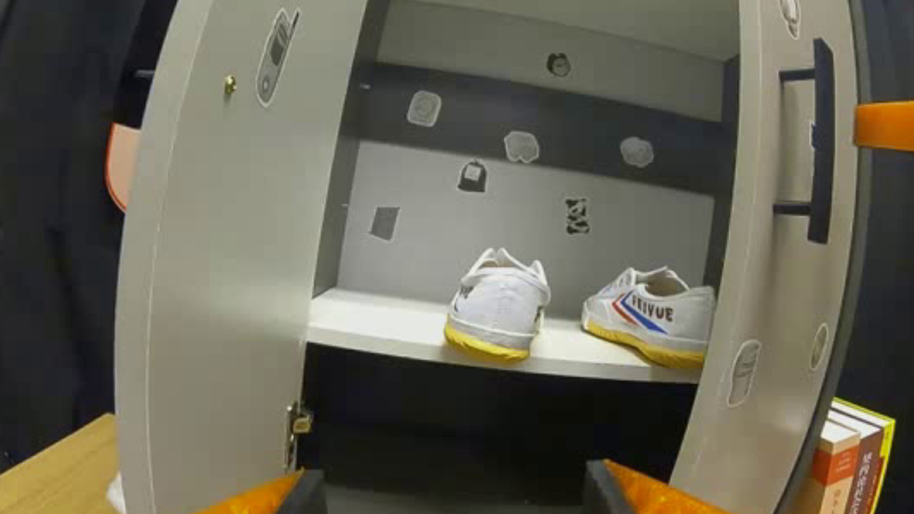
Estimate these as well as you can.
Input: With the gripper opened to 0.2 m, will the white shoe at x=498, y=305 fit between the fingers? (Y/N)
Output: Y
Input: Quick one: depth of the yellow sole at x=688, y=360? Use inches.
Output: 17.2 in
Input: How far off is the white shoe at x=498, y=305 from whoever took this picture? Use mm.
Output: 414 mm
